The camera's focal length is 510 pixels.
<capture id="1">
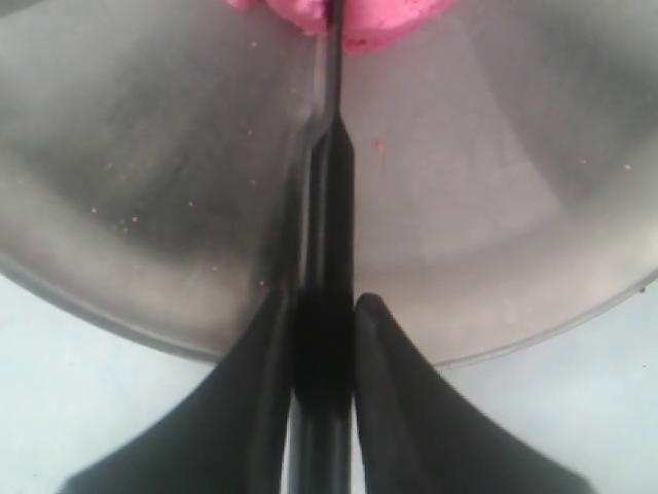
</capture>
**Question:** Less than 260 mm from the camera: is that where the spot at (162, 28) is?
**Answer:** yes

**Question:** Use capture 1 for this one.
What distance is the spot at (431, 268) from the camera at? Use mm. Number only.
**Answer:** 133

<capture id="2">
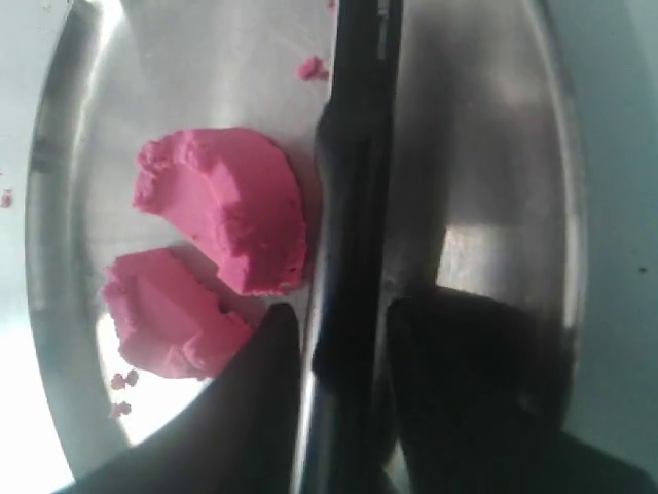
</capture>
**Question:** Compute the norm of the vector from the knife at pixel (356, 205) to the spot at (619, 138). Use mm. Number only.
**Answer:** 58

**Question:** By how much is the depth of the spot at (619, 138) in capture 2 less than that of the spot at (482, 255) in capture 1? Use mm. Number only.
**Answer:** 26

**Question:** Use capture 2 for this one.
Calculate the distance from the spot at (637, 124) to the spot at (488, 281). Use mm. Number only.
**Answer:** 46

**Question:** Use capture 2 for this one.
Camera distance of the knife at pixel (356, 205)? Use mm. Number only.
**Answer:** 110

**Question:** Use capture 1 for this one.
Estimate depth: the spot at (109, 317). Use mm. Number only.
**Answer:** 113

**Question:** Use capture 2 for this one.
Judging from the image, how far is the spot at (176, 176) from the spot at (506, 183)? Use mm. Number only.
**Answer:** 106

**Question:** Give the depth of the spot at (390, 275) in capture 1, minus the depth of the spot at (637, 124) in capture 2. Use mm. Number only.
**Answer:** 24

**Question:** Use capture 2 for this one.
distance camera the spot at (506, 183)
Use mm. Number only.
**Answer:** 119

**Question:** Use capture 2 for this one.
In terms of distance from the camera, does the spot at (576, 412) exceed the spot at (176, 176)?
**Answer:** no

